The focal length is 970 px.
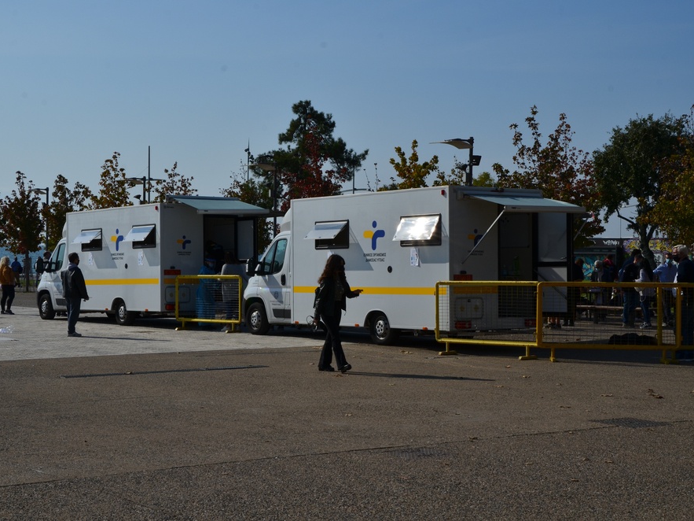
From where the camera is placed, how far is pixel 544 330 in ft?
48.7

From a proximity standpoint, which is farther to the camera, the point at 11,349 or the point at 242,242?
the point at 242,242

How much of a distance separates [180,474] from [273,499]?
99 centimetres

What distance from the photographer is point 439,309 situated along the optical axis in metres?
16.2

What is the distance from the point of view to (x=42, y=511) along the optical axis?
5.64 metres

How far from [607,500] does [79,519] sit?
314 cm

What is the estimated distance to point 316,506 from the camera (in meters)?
5.80

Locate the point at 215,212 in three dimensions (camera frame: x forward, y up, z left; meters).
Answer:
(22.13, 1.09, 3.00)

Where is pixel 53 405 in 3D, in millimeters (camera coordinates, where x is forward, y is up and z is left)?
(9938, -1490, 3012)

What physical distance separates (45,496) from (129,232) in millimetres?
17451

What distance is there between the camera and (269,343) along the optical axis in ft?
59.2

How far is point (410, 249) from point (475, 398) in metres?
6.37

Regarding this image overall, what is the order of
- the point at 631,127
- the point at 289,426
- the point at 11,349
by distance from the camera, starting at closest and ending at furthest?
the point at 289,426 < the point at 11,349 < the point at 631,127

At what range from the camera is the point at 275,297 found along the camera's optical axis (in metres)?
19.7

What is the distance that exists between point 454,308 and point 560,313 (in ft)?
5.70

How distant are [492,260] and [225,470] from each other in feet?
34.1

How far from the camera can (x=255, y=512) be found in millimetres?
5645

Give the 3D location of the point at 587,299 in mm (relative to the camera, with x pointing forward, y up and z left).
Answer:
(15413, -617, -3816)

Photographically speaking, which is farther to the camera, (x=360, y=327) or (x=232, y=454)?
(x=360, y=327)

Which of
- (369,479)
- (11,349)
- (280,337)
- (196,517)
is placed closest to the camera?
(196,517)

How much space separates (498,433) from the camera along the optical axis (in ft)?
27.5

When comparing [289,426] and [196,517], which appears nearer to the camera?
[196,517]

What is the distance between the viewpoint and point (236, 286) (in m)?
20.8
